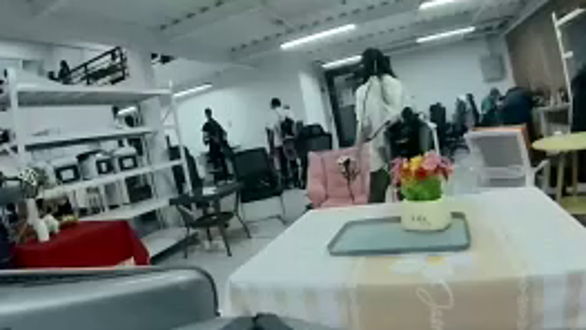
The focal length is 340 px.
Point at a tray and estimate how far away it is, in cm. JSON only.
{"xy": [370, 237], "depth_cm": 84.3}
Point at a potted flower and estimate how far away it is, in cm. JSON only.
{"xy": [424, 177], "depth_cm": 80.1}
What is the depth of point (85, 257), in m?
1.799
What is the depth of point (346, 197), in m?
2.766
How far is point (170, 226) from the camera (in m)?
4.102
